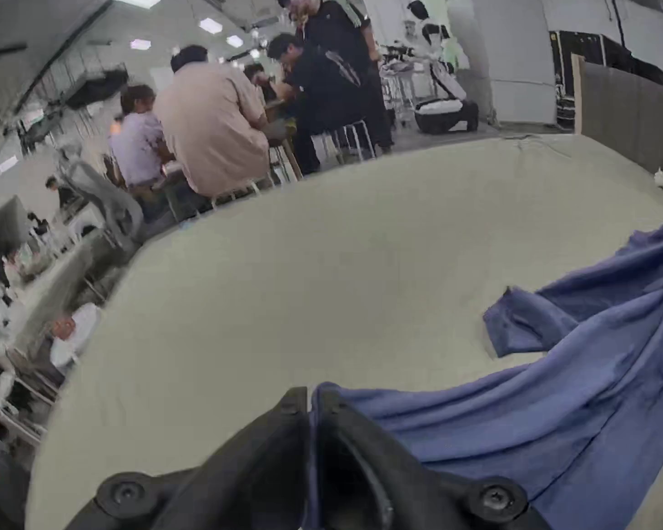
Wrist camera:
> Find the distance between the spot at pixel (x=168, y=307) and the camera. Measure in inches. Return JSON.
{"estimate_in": 19.7}
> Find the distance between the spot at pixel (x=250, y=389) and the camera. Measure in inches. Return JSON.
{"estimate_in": 11.9}
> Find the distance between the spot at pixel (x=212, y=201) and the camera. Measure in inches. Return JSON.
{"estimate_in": 49.2}
